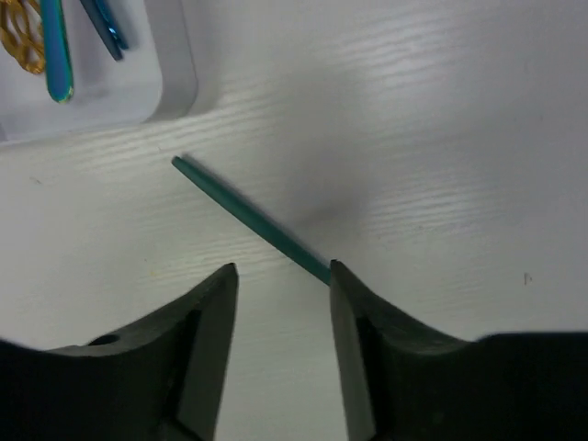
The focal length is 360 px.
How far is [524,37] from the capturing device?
0.15 m

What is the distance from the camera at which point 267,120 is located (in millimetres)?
171

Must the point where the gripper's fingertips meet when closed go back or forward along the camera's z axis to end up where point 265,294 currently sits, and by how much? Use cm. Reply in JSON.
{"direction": "forward", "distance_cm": 5.1}

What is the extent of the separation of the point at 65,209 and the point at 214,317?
136 millimetres

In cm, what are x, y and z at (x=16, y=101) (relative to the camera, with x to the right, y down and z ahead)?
(-13.4, -5.8, 17.2)

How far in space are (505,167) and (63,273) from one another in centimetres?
24.1

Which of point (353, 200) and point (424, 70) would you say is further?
point (353, 200)

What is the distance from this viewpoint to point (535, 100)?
158mm

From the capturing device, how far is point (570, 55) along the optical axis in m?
0.15

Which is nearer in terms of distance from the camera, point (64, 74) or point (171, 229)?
point (64, 74)

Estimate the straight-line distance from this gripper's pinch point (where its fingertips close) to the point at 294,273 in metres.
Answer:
0.05

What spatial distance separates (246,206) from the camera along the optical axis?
182 millimetres

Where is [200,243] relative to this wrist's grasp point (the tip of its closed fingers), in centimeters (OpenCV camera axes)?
(-4.5, -0.9, 4.4)

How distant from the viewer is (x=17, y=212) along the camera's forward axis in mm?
197

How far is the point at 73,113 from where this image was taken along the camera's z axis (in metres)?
0.17

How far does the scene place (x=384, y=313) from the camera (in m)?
0.09

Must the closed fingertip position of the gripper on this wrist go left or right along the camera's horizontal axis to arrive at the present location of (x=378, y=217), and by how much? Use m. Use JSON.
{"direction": "right", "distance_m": 0.046}

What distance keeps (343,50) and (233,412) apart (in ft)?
0.72

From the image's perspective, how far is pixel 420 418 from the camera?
0.177 ft

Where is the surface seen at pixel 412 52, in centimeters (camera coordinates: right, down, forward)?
(5.1, -7.4, 15.6)

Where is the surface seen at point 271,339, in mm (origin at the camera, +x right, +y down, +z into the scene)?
(-14, 67, 210)

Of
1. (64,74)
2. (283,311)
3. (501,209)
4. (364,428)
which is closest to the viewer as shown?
(364,428)

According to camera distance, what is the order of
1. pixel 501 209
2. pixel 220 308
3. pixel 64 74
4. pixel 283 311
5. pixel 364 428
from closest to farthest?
pixel 364 428, pixel 220 308, pixel 64 74, pixel 501 209, pixel 283 311

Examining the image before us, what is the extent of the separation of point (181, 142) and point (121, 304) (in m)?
0.10

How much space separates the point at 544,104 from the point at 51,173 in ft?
0.79

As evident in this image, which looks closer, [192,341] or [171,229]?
[192,341]
